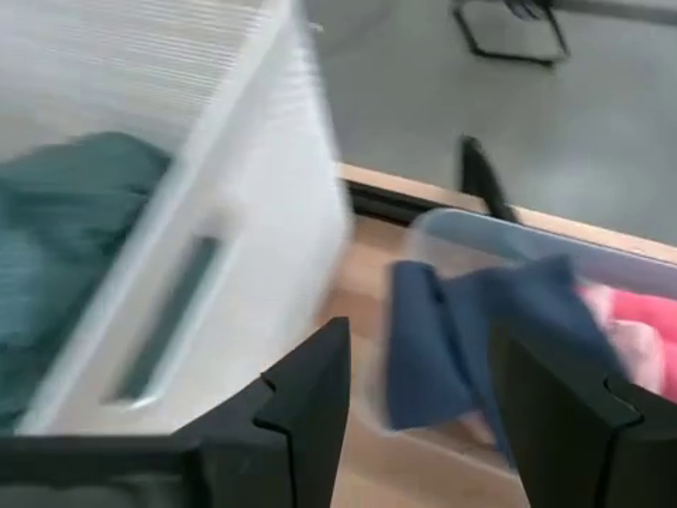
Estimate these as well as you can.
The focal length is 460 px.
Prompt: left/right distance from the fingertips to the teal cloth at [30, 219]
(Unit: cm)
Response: Left: 23.9 centimetres.

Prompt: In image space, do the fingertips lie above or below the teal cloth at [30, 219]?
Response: Below.

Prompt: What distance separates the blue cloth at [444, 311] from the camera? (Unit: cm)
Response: 29.0 centimetres.

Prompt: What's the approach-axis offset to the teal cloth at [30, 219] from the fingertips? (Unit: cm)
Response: 18.6 centimetres.

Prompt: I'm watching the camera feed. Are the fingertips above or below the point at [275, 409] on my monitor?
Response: Above.

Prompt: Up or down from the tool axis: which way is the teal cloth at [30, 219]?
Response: Down.

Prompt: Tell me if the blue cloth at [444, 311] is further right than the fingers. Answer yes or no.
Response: Yes.

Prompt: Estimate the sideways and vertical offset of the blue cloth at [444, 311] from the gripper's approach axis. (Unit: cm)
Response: Right: 2.8 centimetres / down: 8.0 centimetres.

